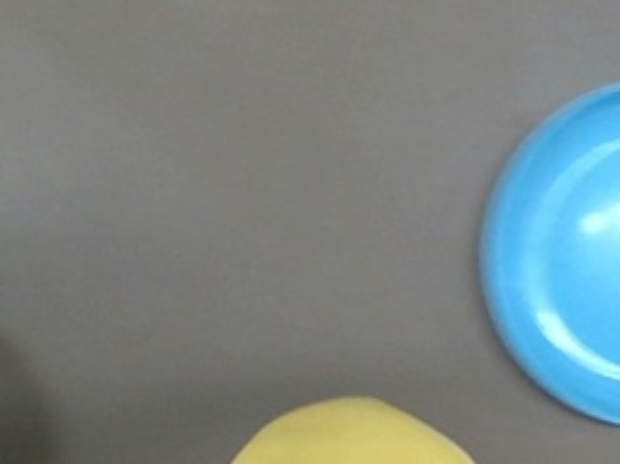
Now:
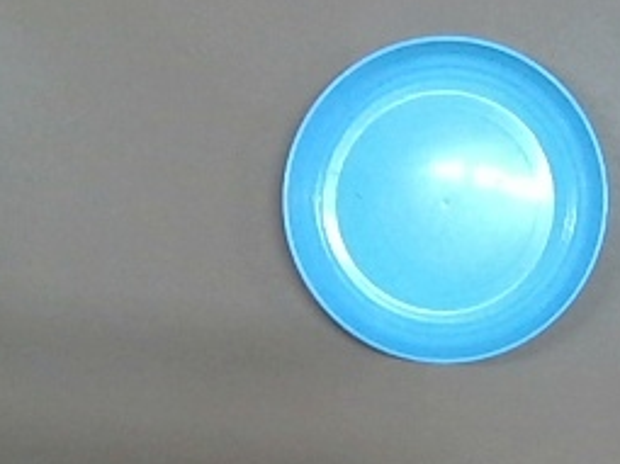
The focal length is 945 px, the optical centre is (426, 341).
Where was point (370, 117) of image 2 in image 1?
[564, 179]
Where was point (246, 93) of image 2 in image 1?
[426, 178]
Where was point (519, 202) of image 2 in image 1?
out of view
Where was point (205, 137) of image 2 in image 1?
[391, 231]
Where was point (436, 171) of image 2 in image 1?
out of view
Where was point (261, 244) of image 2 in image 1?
[468, 332]
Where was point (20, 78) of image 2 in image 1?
[191, 207]
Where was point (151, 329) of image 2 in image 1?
hidden
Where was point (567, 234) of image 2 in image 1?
out of view
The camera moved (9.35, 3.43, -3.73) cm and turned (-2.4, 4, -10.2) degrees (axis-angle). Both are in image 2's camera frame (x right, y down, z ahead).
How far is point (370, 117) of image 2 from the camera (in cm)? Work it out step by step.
In image 1: (564, 179)
Lens distortion: small
Corrected for the turn = (564, 179) rotated by (2.4, -4, 10.2) degrees = (528, 161)
Disparity in x = 528 - 370 = 158 px
Pixels from centre = 528 - 426 = 102 px
Depth = (focal length · move right - pixels from centre · move ahead) / disparity = (945 · 9.35 - 102 · (-3.73)) / 158 = (8835.75 - (-380.46)) / 158 = 9216.21 / 158 = 58.3 cm
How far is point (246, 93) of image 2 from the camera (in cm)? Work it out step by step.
In image 1: (426, 178)
Lens distortion: small
Corrected for the turn = (426, 178) rotated by (2.4, -4, 10.2) degrees = (393, 134)
Disparity in x = 393 - 246 = 147 px
Pixels from centre = 393 - 426 = -33 px
Depth = (focal length · move right - pixels from centre · move ahead) / disparity = (945 · 9.35 - (-33) · (-3.73)) / 147 = (8835.75 - 123.09) / 147 = 8712.66 / 147 = 59.3 cm
